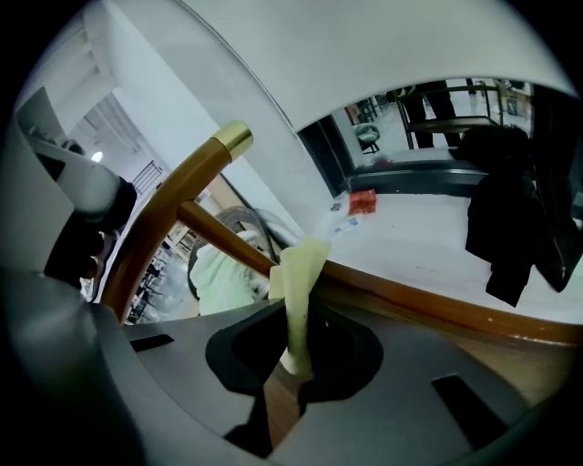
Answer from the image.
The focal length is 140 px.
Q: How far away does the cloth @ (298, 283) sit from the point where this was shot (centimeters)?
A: roughly 9 cm
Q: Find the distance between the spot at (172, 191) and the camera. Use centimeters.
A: roughly 8 cm
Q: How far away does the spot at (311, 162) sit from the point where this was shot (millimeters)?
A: roughly 538 mm
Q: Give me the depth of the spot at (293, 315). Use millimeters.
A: roughly 84 mm
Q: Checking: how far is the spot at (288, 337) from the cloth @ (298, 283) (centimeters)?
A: roughly 4 cm
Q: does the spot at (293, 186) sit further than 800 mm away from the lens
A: no
